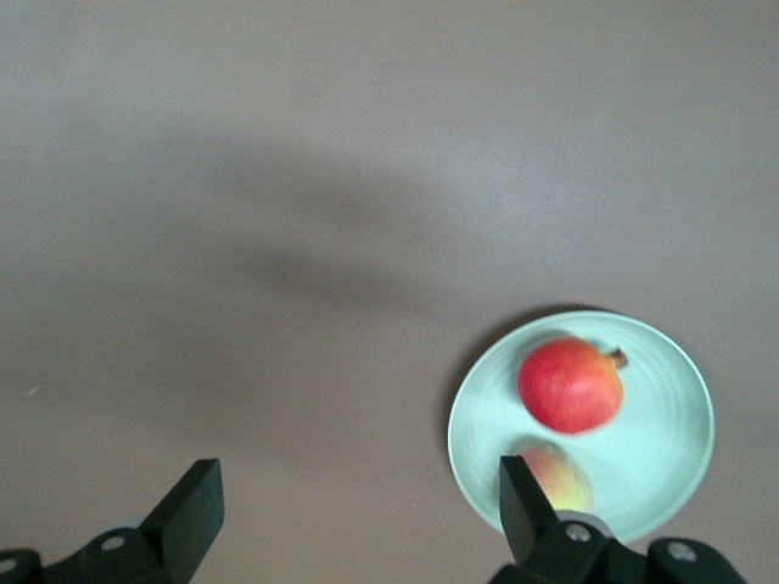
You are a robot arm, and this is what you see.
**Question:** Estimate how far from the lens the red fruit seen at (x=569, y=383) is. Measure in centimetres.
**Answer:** around 35.4 cm

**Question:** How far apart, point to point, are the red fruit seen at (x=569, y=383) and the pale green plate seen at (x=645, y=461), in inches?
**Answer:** around 6.0 in

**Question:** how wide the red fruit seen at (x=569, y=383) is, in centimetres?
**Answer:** around 7.9 cm

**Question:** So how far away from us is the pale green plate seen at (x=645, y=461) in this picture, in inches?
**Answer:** around 16.9 in

